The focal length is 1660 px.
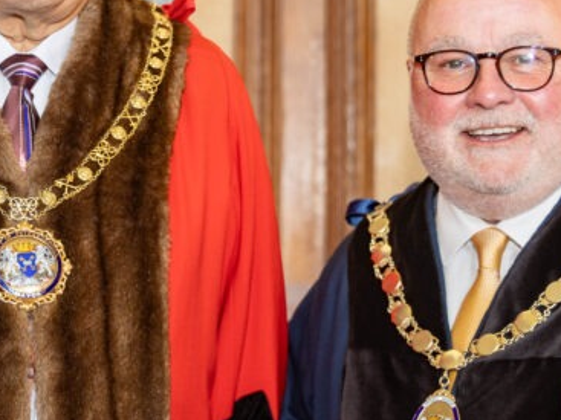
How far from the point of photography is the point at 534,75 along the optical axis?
2.27 metres

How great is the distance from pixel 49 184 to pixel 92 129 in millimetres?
109

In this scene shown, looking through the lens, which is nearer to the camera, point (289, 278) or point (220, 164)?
point (220, 164)

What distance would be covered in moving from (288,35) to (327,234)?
0.45 meters

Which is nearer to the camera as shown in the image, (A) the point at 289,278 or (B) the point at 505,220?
(B) the point at 505,220

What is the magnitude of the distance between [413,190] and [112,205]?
1.52 ft

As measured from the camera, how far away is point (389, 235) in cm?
248

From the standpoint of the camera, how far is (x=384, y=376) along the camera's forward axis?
2323mm

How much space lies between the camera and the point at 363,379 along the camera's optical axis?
235 cm

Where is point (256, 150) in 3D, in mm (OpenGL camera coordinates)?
(-39, 94, -2615)

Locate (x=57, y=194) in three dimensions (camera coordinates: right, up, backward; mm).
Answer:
(-325, 22, -2406)

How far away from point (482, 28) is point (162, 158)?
52 cm

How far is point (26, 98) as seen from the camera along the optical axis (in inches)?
98.5

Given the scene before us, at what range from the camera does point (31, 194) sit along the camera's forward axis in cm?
240

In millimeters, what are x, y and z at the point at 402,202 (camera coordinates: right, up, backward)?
(186, 12, -2528)

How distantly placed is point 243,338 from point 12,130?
48cm

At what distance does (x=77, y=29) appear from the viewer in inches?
99.6

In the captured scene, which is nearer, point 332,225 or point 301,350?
point 301,350

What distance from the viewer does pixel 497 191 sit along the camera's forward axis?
2277 mm

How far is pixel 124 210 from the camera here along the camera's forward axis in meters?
2.43

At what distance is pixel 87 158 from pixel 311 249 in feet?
4.21
